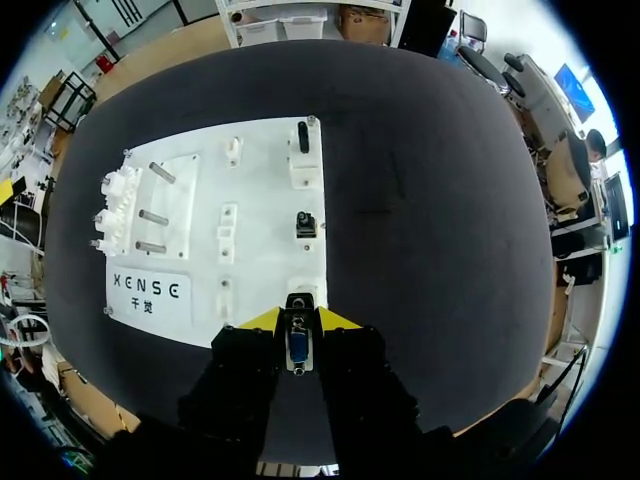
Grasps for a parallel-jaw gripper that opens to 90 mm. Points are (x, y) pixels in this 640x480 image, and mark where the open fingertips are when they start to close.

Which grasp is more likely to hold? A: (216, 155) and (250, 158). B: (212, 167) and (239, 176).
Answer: A

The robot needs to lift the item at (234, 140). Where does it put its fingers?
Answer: [[221, 150], [249, 151]]

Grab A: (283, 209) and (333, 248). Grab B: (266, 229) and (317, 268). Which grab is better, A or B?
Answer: A

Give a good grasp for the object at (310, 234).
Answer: [[285, 229], [328, 228]]

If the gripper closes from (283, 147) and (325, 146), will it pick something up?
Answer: Yes

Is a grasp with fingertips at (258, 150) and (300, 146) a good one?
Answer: No

